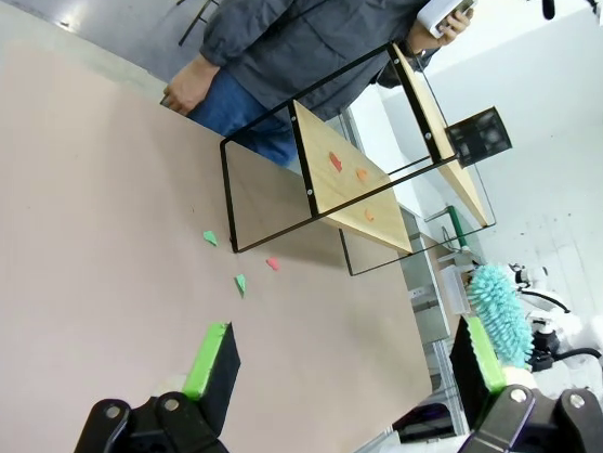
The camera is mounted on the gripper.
The point at (173, 4) vs the point at (212, 387): is the first one farther from the camera? Answer yes or no. Answer: Yes
Which of these is closer to the viewer: the point at (226, 234) or the point at (424, 37)? Answer: point at (226, 234)
Would you say the point at (259, 286) sits under 150 cm away from the camera? Answer yes or no. Answer: Yes
